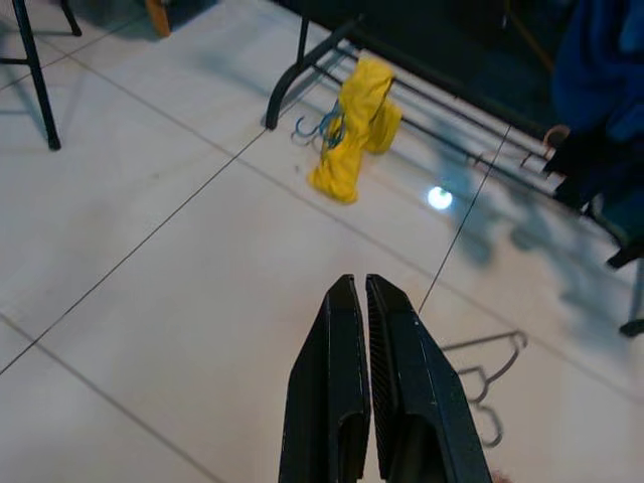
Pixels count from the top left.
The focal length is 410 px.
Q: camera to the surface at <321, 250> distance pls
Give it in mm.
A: 886 millimetres
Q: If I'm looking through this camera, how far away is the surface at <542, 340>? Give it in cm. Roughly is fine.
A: 88 centimetres
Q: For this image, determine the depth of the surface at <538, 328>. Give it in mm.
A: 892 millimetres
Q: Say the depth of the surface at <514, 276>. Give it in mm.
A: 947 millimetres
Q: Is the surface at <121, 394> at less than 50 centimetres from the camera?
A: nope
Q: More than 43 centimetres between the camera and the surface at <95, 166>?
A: yep
